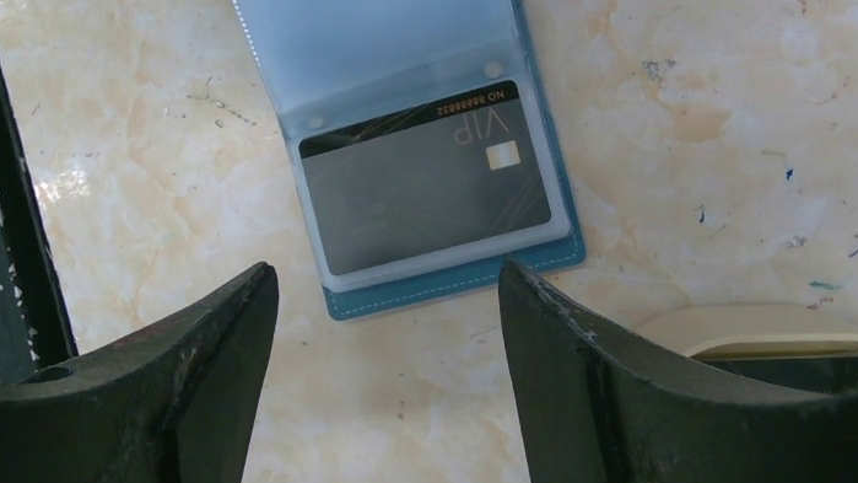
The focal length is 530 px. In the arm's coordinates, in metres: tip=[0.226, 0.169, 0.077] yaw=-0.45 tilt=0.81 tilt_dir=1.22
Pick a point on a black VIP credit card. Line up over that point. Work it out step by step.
Black VIP credit card: pixel (425, 178)
Where the gripper would land: (404, 245)
Gap right in the picture ~ 0.007 m
Gap up in the picture ~ 0.025 m
Picture right, in the arm's axes = (cos(yaw), sin(yaw)) = (cos(-0.45), sin(-0.45)) = (0.900, -0.435)
Picture up, in the arm's axes = (-sin(yaw), cos(yaw)) = (0.435, 0.900)
Move = gap right * picture right + gap up * picture up = 0.007 * (0.900, -0.435) + 0.025 * (0.435, 0.900) = (0.017, 0.019) m
Goal = tip + move = (0.226, 0.169) + (0.017, 0.019) = (0.243, 0.188) m
Length of the move = sqrt(0.017**2 + 0.019**2) = 0.025 m
Lined up before moving (within 0.02 m)? 0.025 >= 0.02, so no
